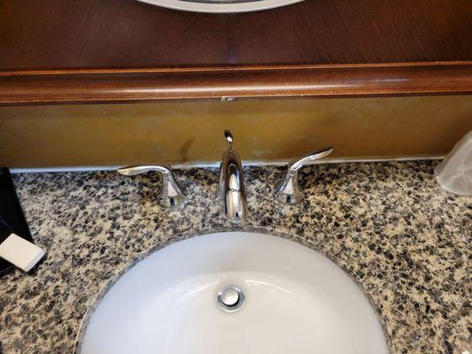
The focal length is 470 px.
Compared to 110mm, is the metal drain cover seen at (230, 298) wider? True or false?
False.
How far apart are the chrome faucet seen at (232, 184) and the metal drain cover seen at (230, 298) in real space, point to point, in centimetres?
22.9cm.
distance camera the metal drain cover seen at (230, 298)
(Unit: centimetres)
80.6cm.
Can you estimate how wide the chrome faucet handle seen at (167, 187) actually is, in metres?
0.058m.
